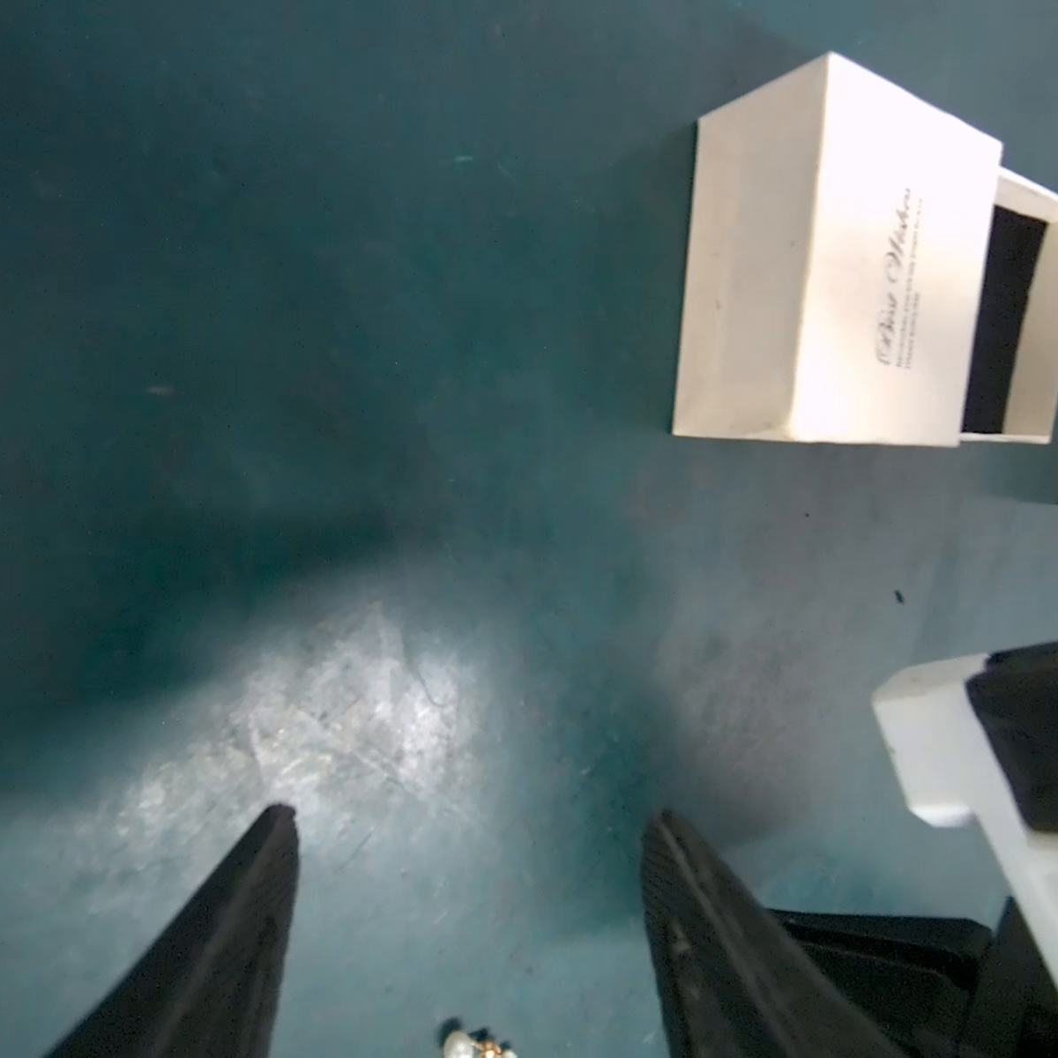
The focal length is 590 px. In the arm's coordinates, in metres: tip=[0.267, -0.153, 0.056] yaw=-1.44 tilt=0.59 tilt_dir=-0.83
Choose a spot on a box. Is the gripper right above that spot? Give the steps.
Box: pixel (842, 185)
Where the gripper would land: (377, 724)
Error right in the image ≈ 0.100 m
Error up in the image ≈ 0.112 m
Image right, in the arm's axes = (cos(yaw), sin(yaw)) = (cos(-1.44), sin(-1.44)) = (0.130, -0.991)
Image up, in the arm's axes = (-sin(yaw), cos(yaw)) = (0.991, 0.130)
Move = error right × image right + error up × image up = 0.100 × (0.130, -0.991) + 0.112 × (0.991, 0.130) = (0.124, -0.085) m
Target = tip + move = (0.267, -0.153) + (0.124, -0.085) = (0.391, -0.238) m
Length of the move = √(0.124² + (-0.085)²) = 0.150 m
Lined up (within 0.02 m)? 0.150 ≥ 0.02, so no
